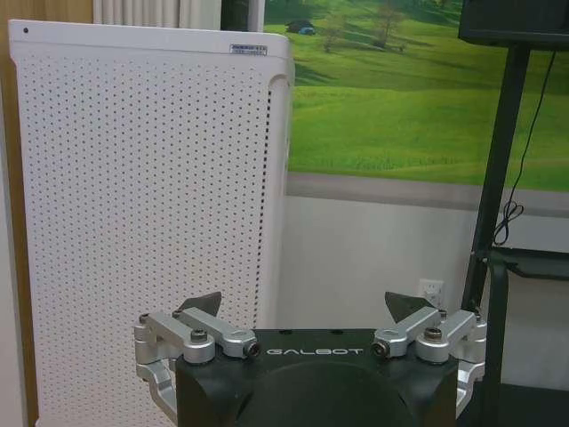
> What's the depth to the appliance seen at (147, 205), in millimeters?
roughly 734mm
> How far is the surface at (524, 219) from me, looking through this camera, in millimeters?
roughly 1171mm
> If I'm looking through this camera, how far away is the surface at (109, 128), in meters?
roughly 0.71m
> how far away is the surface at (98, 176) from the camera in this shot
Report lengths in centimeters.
roughly 73cm
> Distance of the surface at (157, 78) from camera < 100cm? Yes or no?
yes
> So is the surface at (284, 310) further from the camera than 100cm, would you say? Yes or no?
yes
